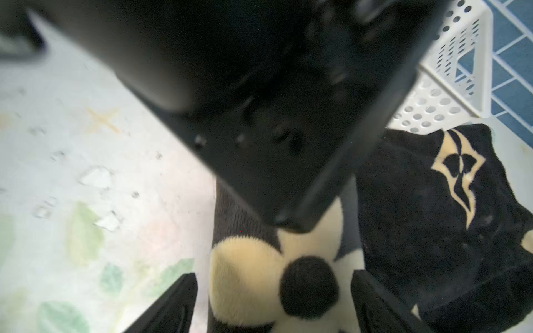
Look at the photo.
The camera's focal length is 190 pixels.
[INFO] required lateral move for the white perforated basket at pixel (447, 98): Right.
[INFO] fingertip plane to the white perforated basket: 15.3 centimeters.
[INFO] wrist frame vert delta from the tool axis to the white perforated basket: Up: 6.3 centimeters.
